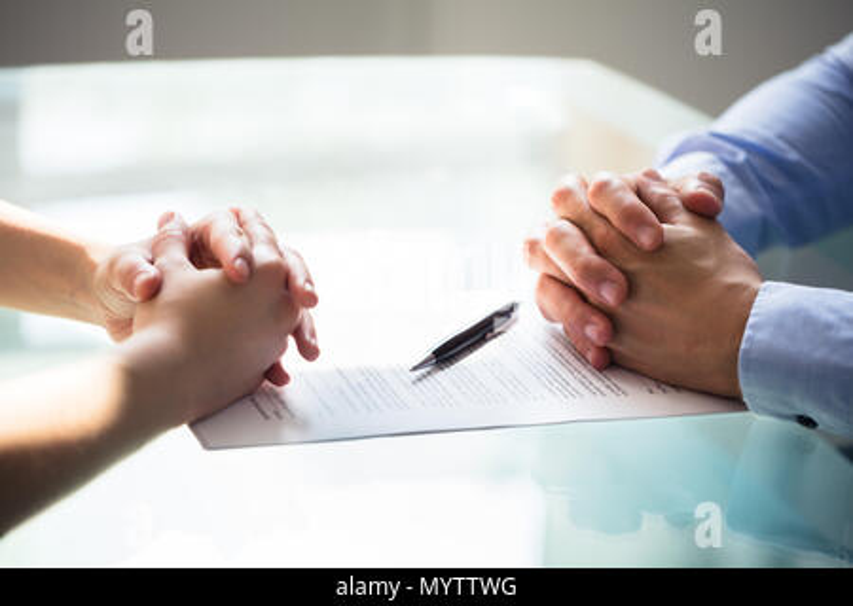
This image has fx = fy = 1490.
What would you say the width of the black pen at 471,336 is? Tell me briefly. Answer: The black pen at 471,336: about 0.9 centimetres.
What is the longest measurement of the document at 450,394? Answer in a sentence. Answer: I'd guess 28.0 centimetres.
